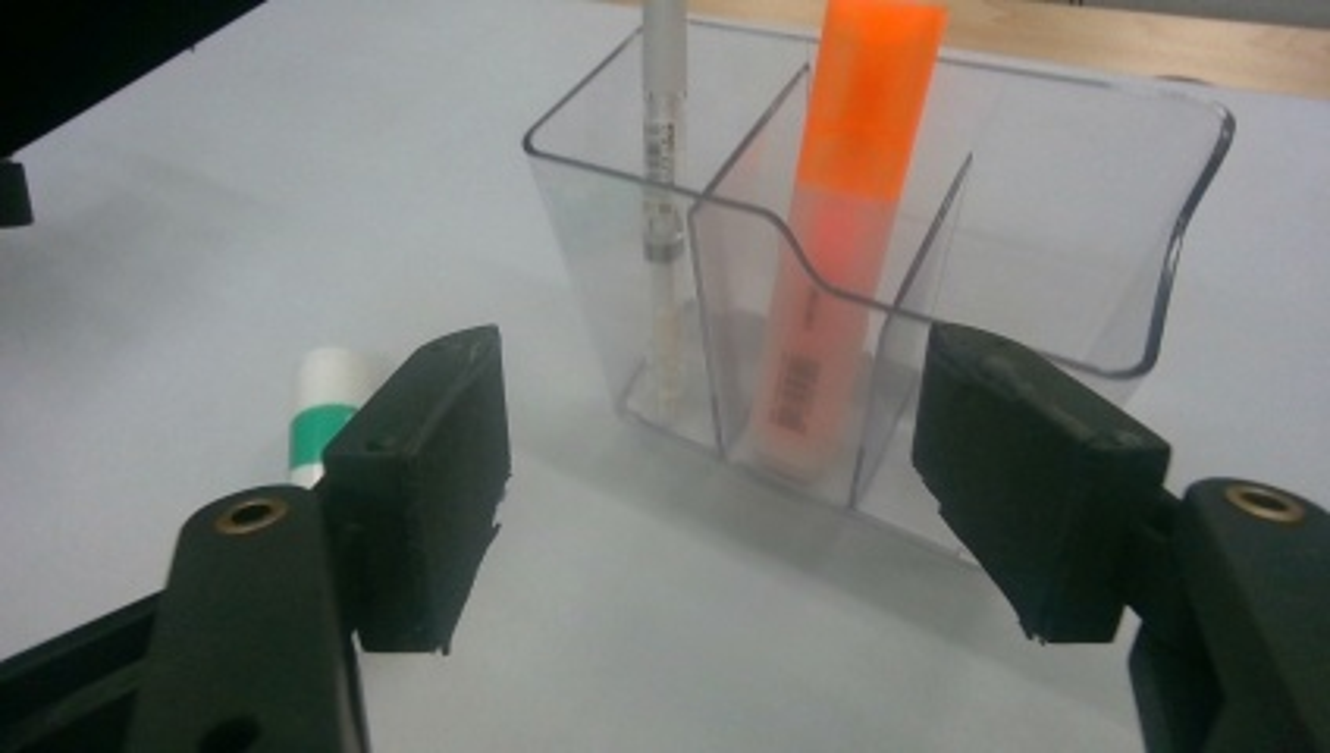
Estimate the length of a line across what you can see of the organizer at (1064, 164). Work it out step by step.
Actual size ≈ 12.7 cm
Edge pixels: (524, 141), (1158, 353)
Size in the image = √((1158 − 524)² + (353 − 141)²) = 669 px
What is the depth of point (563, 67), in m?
0.369
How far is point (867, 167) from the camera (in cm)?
15.2
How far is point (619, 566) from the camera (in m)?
0.193
